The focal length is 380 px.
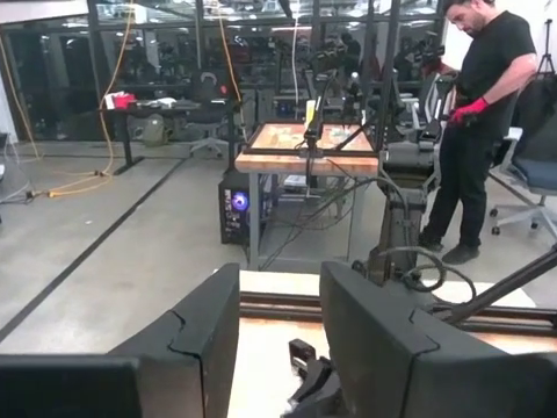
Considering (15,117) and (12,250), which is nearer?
(12,250)

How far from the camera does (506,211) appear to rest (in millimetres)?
3137

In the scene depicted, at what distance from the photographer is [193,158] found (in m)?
4.83

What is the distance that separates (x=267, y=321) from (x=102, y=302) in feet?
5.70

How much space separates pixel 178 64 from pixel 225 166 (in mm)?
1351

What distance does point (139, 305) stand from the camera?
2.16 meters

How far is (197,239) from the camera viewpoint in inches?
113.90

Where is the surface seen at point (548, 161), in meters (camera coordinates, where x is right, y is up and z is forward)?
(1.951, 0.341, 2.865)

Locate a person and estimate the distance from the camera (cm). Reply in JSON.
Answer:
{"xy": [478, 116], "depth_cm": 229.3}

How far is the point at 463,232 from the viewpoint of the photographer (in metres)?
2.66

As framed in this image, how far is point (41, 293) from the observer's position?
2231 millimetres

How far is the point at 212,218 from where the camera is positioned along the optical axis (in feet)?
10.62

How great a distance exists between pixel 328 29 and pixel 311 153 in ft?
9.01

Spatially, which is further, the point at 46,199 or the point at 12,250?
the point at 46,199

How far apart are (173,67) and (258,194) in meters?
3.06

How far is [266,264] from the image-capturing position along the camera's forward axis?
246.5 centimetres

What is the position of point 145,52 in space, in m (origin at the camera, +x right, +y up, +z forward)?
(-1.588, 1.864, 4.378)

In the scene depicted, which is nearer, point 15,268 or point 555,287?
point 555,287
